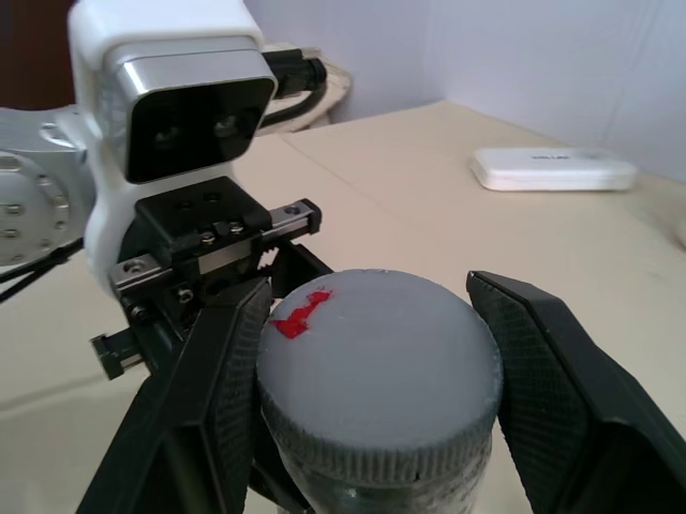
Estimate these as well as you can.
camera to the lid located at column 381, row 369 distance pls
Approximately 7.8 cm
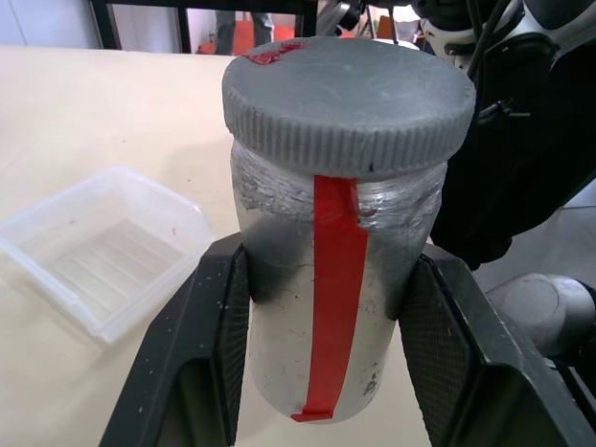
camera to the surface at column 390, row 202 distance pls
Approximately 6.6 cm
